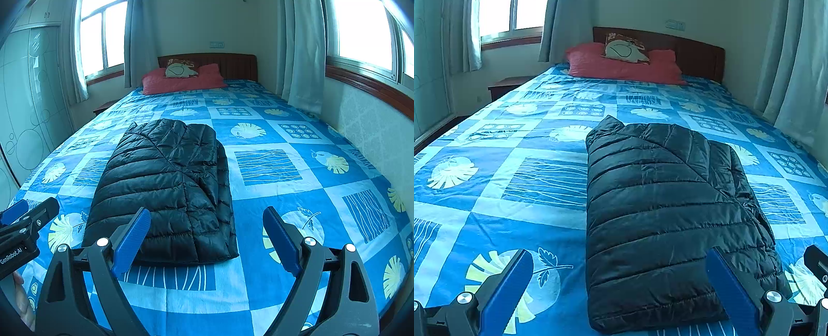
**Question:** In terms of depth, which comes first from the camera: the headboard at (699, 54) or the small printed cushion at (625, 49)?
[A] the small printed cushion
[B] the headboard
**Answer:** A

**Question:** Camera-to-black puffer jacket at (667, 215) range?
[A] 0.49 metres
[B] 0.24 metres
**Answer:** B

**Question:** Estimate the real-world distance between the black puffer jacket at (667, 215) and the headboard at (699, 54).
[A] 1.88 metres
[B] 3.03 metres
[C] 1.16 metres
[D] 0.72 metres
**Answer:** A

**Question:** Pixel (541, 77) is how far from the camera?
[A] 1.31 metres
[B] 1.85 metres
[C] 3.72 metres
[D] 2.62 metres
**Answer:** A

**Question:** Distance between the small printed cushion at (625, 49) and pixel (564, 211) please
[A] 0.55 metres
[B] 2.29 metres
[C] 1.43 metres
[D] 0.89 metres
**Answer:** C

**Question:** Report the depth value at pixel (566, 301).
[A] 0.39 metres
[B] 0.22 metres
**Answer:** B

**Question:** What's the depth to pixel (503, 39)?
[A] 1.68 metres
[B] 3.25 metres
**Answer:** A

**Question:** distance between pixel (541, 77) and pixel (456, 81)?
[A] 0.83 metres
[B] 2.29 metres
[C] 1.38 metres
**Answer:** C

